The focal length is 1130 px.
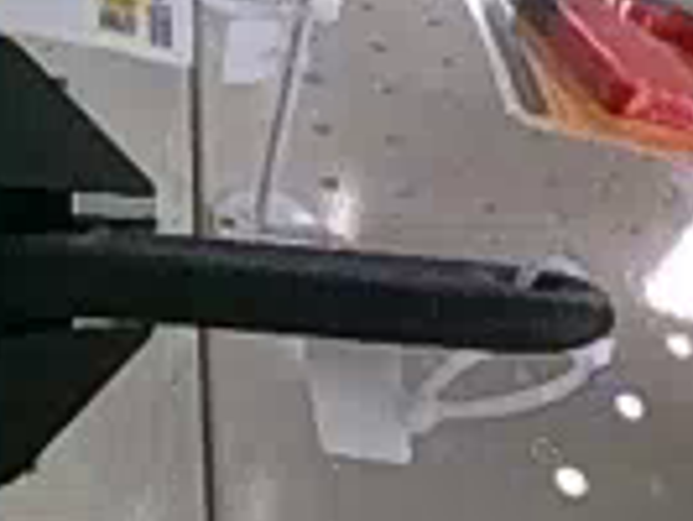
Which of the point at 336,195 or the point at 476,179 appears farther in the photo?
the point at 476,179

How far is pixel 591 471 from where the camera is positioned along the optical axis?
1.060 feet

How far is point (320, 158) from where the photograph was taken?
1.286 ft

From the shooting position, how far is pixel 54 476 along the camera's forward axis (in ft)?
0.91

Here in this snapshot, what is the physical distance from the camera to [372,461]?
0.999 ft

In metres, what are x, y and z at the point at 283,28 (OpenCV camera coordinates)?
(-0.014, -0.059, 0.296)

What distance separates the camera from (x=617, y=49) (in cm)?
30.5

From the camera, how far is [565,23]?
318mm

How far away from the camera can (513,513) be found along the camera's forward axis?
0.30 m

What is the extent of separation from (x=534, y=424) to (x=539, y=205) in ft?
0.35

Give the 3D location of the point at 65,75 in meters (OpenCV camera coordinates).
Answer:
(-0.085, -0.058, 0.384)

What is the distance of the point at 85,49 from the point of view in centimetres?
39.6

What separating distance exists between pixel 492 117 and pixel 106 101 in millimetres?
146

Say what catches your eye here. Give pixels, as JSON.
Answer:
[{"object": "wrench handle", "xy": [336, 299]}]

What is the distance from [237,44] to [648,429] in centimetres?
16.8

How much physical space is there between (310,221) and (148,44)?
114mm
